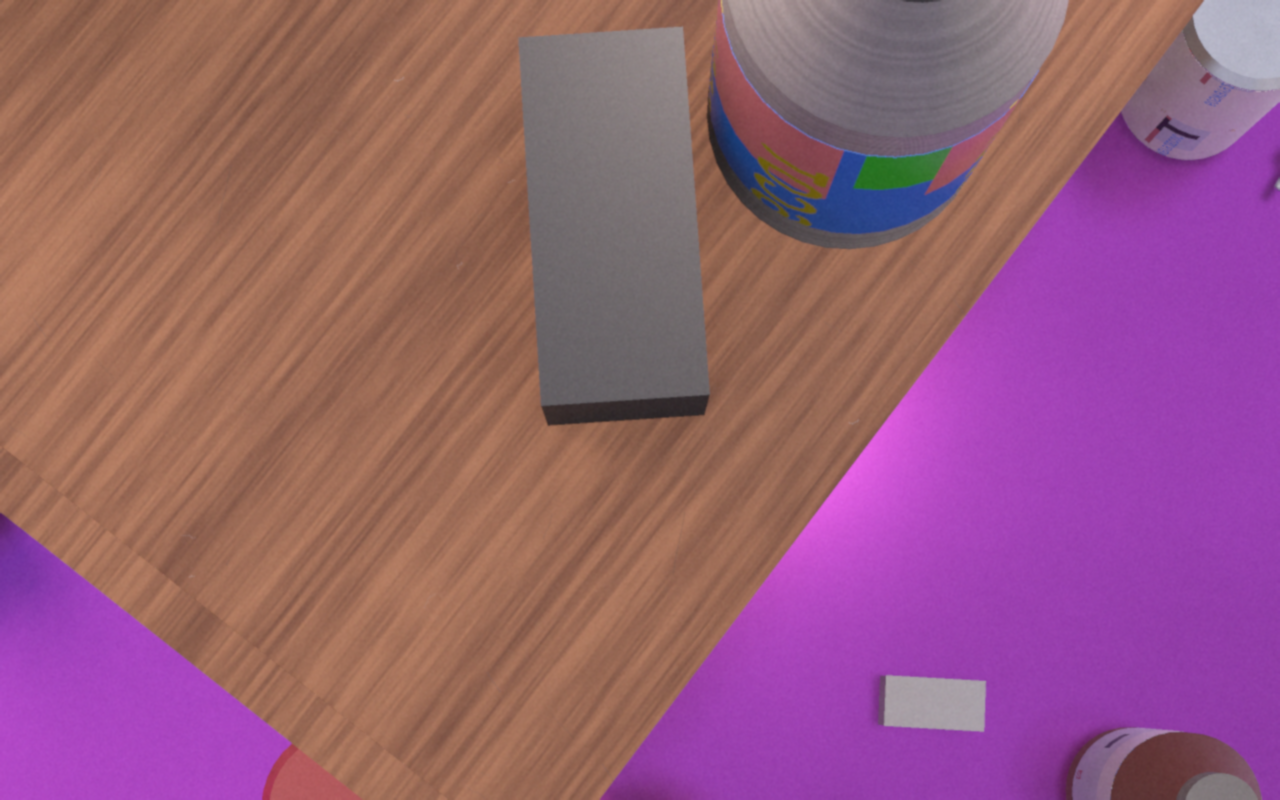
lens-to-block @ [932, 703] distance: 36 inches
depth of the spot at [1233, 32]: 34 inches
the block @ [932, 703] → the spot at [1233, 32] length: 13 inches
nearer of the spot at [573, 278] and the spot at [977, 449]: the spot at [573, 278]
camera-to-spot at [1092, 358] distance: 38 inches
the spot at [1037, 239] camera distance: 38 inches
